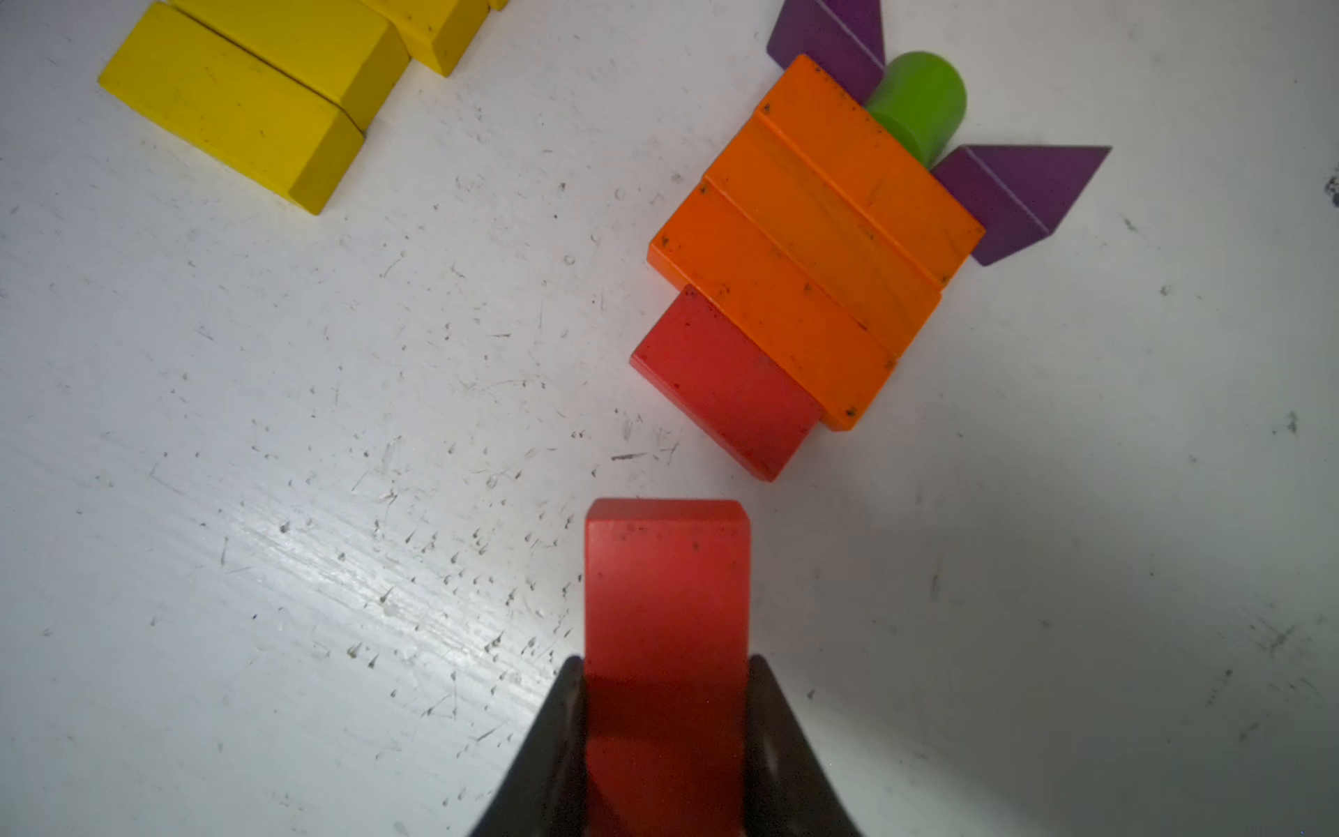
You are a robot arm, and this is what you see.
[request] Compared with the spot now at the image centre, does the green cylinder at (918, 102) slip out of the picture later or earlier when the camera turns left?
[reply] earlier
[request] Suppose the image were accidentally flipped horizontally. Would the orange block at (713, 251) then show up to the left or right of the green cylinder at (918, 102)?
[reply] right
